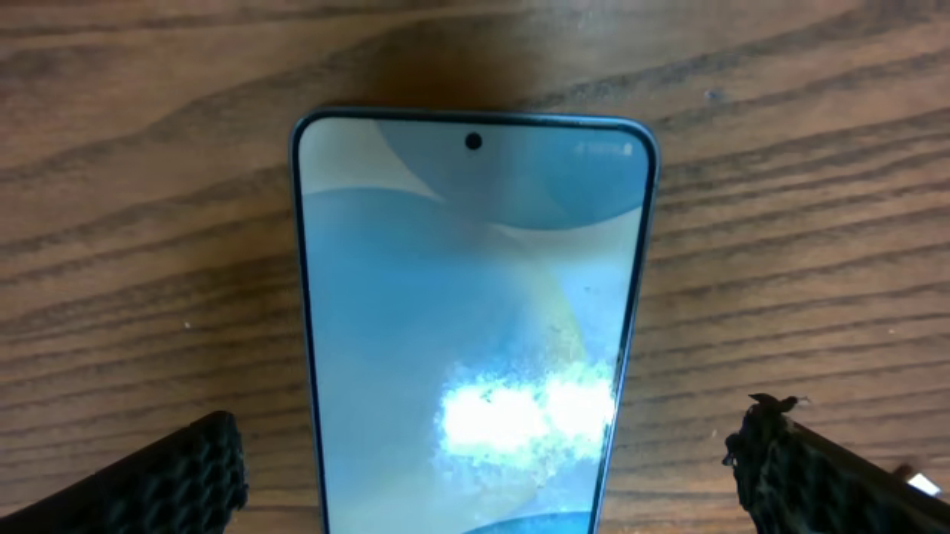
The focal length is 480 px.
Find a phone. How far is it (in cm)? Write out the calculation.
Pixel: (472, 214)
Endpoints: (305, 321), (633, 321)
Size in the image = 633 - 305 = 328 px
Physical size ≈ 7.5 cm
Depth = focal length · physical size / size in the image = 480 · 7.5 / 328 = 11.0 cm
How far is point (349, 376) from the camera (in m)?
0.116
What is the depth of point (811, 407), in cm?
12.8
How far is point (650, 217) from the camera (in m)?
0.102
